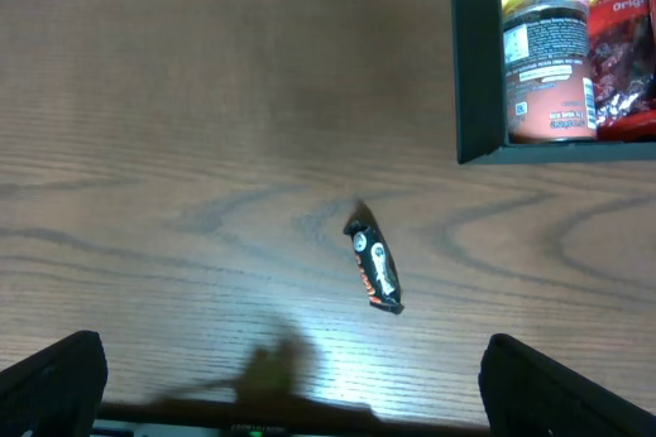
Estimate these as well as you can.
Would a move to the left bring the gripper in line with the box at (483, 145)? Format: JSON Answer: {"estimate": false}
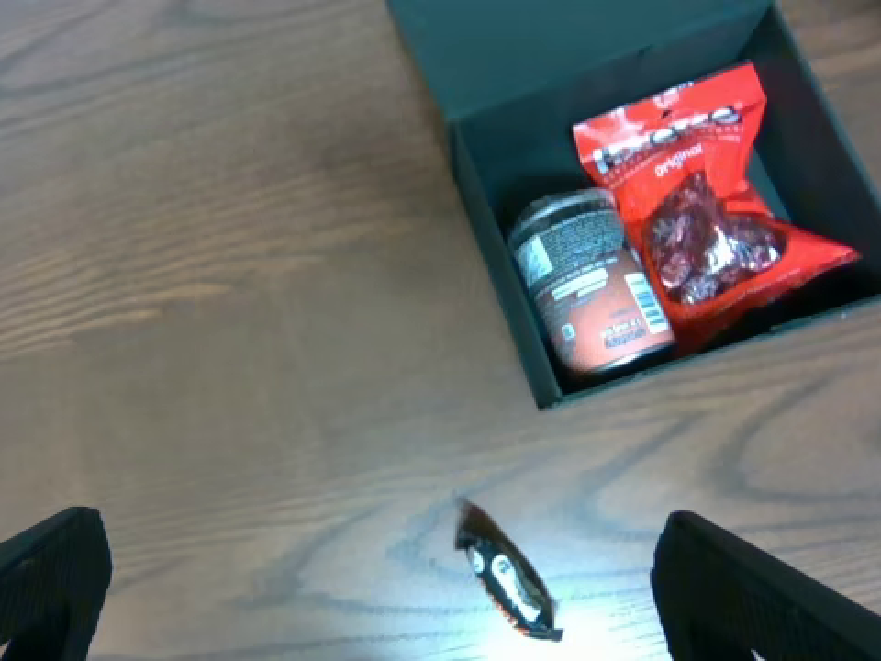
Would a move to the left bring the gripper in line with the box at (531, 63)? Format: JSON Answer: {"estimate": false}
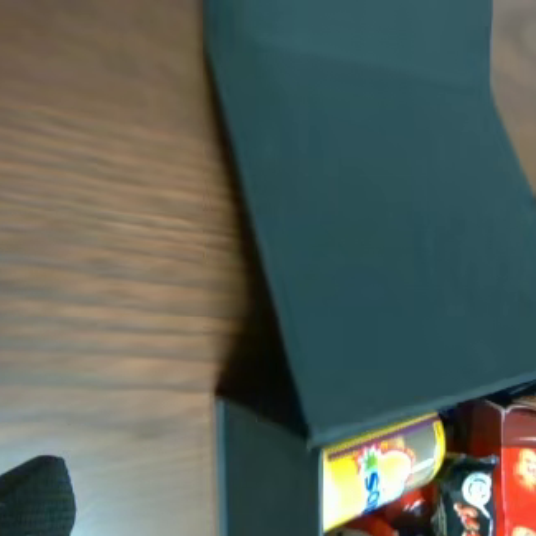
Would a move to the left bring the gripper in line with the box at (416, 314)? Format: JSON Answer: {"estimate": false}
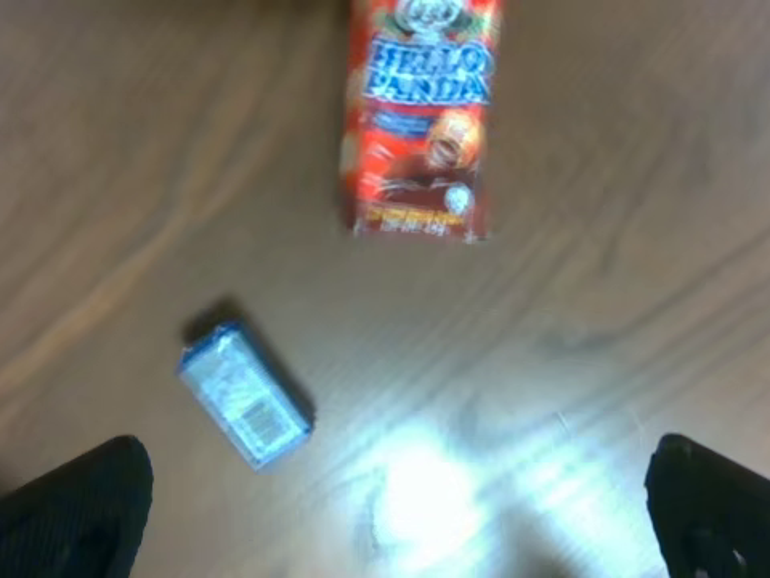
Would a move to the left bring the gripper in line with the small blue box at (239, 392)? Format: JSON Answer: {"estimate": true}
